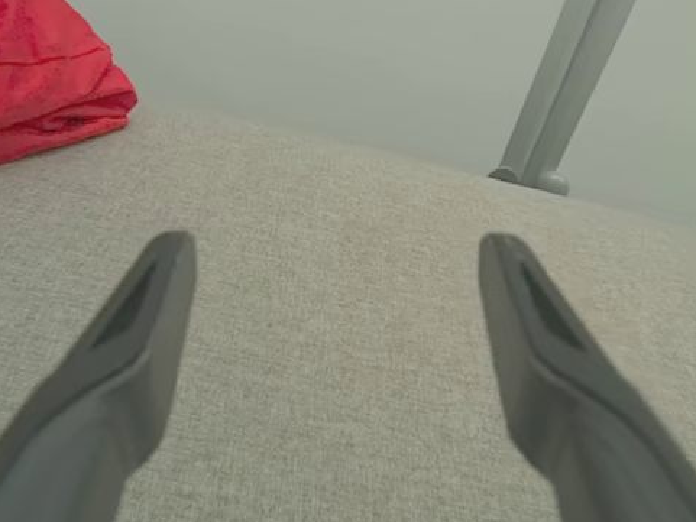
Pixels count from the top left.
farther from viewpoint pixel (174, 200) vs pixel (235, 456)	pixel (174, 200)
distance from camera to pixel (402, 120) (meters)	0.807
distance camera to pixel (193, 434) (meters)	0.247
